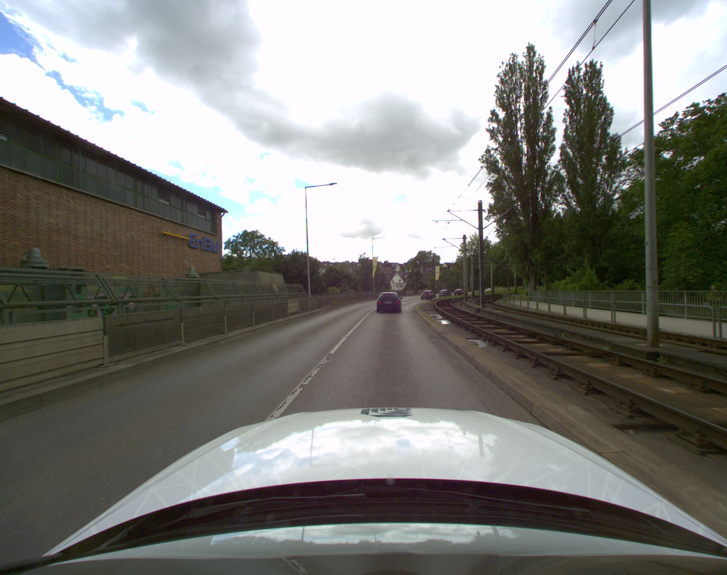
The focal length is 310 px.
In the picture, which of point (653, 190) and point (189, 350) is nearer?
point (653, 190)

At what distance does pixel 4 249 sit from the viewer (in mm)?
12720

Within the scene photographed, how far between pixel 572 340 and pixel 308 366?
6974mm

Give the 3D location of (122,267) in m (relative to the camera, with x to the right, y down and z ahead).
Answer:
(-13.26, -1.06, 18.01)

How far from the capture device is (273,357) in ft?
24.5

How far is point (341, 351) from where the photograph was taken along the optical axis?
801cm

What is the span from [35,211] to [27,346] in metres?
13.2

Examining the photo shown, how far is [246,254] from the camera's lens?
50.9 meters

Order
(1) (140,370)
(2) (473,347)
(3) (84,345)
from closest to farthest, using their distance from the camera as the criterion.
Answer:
(3) (84,345) < (1) (140,370) < (2) (473,347)

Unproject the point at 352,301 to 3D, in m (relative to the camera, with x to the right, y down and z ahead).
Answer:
(-1.20, 1.61, 37.01)

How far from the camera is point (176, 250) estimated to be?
2247 centimetres

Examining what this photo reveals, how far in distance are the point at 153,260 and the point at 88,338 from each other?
1702 cm

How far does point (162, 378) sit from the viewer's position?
583cm

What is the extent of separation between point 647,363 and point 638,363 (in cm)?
19

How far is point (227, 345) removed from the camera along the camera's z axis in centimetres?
926

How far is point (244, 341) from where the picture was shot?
9864mm

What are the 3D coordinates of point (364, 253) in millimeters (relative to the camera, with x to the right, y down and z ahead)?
(291, -6979, 64861)

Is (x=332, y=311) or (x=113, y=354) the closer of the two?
(x=113, y=354)

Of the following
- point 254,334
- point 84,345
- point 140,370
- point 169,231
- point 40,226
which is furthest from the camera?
point 169,231

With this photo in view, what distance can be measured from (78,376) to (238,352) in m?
3.34

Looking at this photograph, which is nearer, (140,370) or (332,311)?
(140,370)

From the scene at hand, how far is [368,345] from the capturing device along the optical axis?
888 cm

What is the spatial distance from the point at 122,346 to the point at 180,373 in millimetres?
1362
